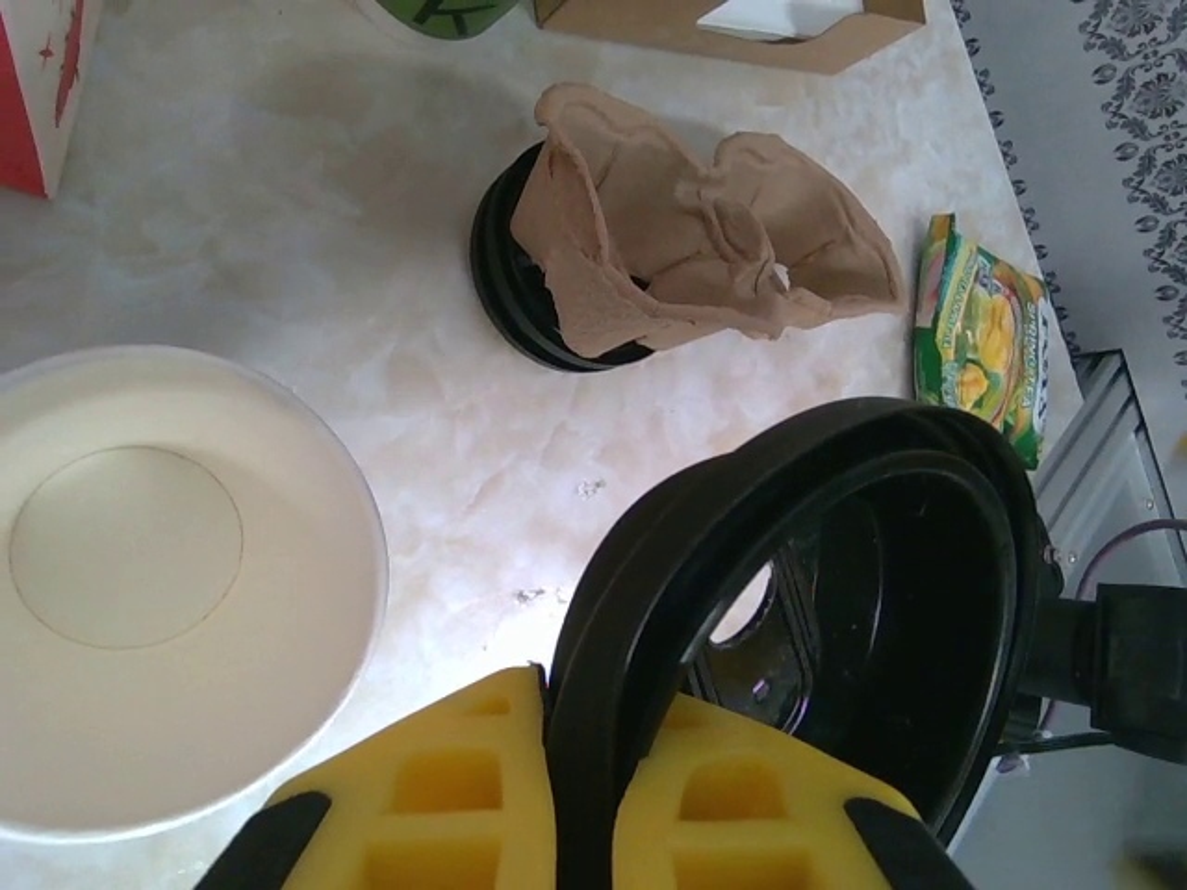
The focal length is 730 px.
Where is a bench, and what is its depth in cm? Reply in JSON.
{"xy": [373, 206], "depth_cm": 27.0}
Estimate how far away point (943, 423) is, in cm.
9.2
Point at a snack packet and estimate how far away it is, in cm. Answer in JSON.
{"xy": [983, 334], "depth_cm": 44.7}
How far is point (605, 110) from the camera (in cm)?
24.7
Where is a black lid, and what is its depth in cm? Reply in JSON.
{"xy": [816, 614], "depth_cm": 12.7}
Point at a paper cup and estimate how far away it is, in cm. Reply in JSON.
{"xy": [151, 559], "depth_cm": 22.6}
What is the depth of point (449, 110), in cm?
28.9
